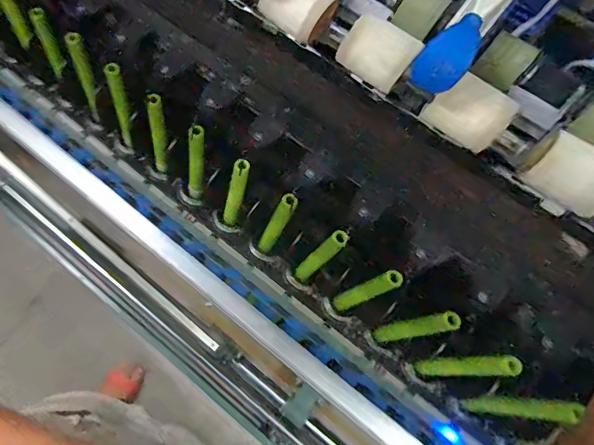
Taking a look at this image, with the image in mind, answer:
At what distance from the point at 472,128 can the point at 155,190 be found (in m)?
0.501

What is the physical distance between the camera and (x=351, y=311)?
0.669m

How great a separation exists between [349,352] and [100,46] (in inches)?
22.34

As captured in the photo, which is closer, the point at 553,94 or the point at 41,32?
the point at 553,94

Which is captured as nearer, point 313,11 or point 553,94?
point 313,11

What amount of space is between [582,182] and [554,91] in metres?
0.071

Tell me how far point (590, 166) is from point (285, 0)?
25.1 cm

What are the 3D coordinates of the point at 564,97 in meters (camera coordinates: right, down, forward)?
(0.186, -0.091, 0.353)

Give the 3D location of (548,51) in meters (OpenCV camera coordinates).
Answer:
(0.173, -0.123, 0.345)

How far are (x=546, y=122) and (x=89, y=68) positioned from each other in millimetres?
540

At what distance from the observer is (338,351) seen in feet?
2.245

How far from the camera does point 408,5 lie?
1.087 ft

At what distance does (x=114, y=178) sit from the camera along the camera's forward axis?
0.723 metres

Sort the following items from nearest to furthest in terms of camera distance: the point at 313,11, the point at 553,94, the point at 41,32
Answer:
the point at 313,11
the point at 553,94
the point at 41,32

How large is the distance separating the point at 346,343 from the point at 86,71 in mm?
545

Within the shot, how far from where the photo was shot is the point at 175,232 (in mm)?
701

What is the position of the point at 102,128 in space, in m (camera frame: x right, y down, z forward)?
(-0.321, -0.154, 0.672)

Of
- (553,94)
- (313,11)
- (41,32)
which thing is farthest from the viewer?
(41,32)

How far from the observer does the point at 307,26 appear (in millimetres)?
311

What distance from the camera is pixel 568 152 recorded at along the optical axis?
1.214 ft

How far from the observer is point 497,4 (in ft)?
0.896

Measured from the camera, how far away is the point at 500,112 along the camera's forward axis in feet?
0.996
